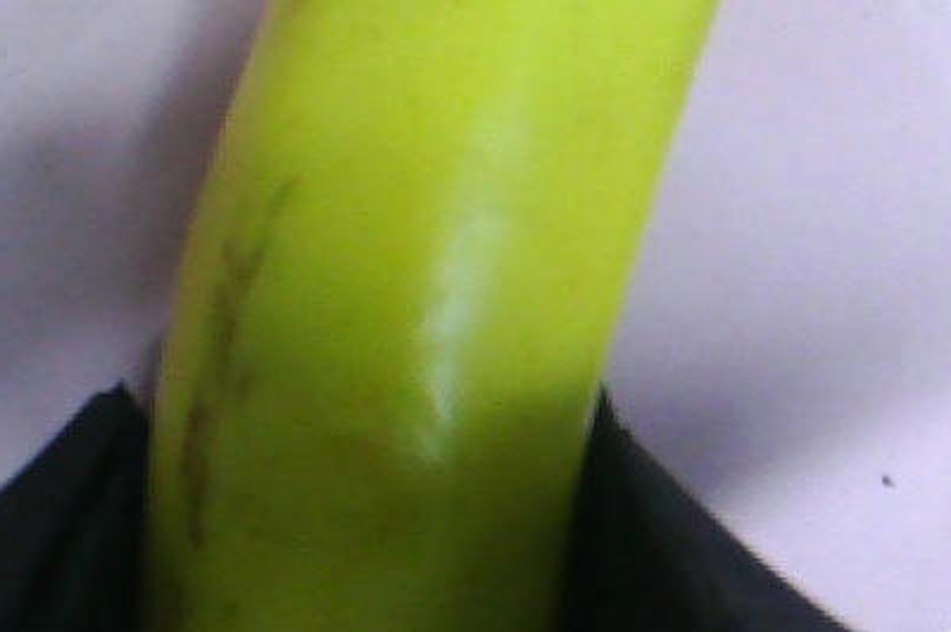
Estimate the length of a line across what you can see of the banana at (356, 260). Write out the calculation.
Actual size ~ 3.7 cm
Edge pixels: (193, 224), (615, 319)
Size in the image = sqrt((615 - 193)**2 + (319 - 224)**2) = 433 px
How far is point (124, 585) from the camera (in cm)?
10.2
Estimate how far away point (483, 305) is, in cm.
8.9
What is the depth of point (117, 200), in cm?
12.5
